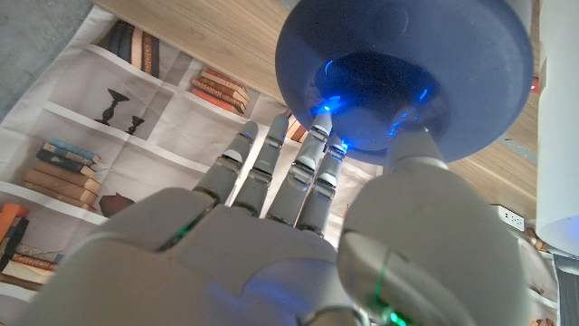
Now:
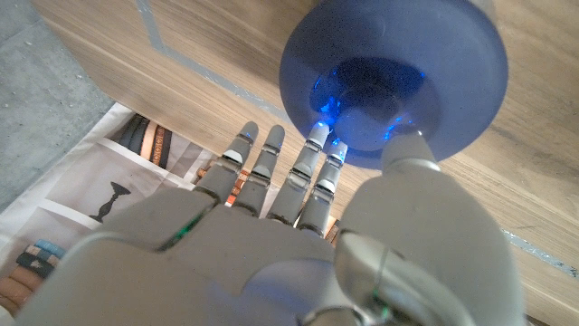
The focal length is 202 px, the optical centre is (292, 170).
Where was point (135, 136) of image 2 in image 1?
[122, 43]
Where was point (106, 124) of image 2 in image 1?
[88, 31]
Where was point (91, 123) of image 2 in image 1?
[72, 30]
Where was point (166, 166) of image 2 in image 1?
[158, 75]
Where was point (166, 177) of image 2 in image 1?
[160, 86]
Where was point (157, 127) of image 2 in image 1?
[143, 35]
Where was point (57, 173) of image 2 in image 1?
[51, 78]
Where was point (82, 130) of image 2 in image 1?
[64, 37]
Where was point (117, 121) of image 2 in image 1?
[99, 29]
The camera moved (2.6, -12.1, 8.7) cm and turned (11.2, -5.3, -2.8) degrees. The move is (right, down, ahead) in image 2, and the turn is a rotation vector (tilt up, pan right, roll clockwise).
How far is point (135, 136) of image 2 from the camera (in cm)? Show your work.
Same point in image 1: (122, 43)
Lens distortion: small, but non-square pixels can throw off triangulation
Depth ≈ 48.2 cm
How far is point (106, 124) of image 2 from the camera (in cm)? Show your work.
Same point in image 1: (88, 31)
Lens distortion: small, but non-square pixels can throw off triangulation
Depth ≈ 48.4 cm
